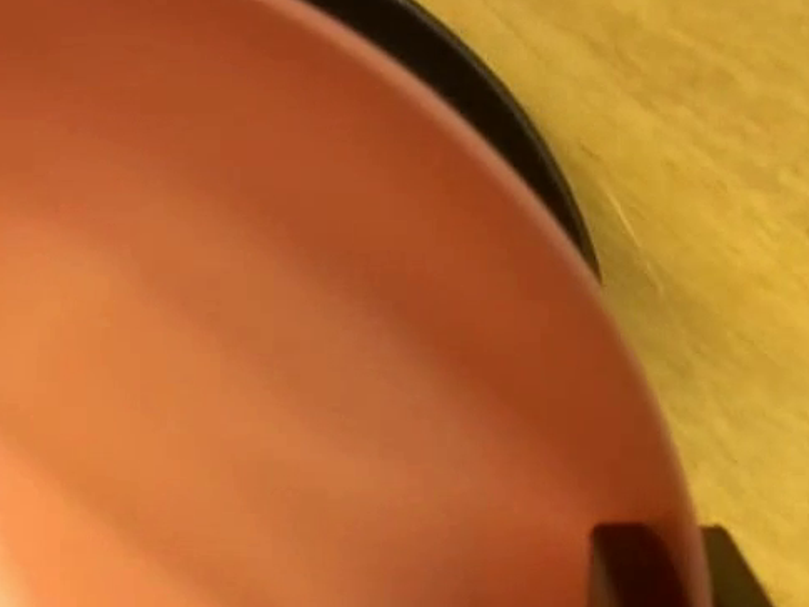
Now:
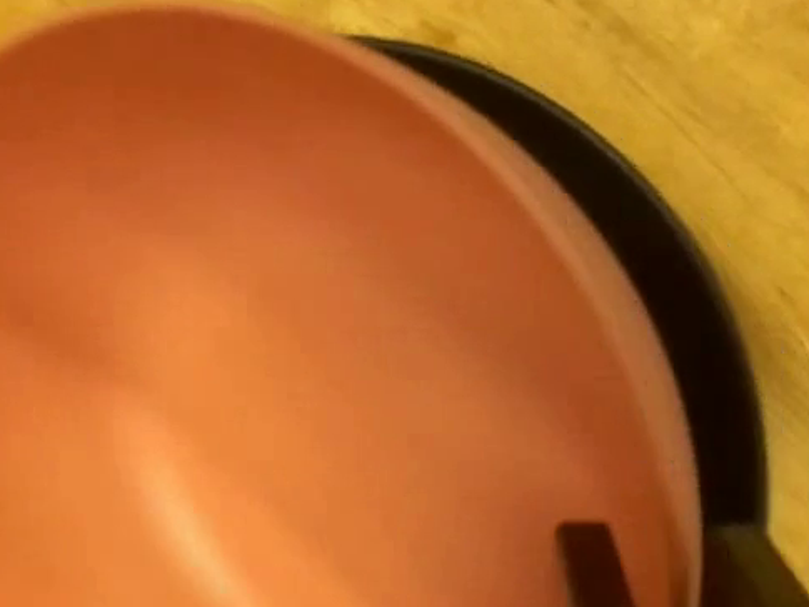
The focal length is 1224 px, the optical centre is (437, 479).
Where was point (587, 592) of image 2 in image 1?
on the gripper
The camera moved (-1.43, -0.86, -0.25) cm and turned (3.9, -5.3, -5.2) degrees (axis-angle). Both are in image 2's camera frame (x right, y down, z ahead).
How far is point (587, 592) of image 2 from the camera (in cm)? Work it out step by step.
In image 1: it moves with the camera, so can't triangulate
Depth by eye ≈ 14.6 cm
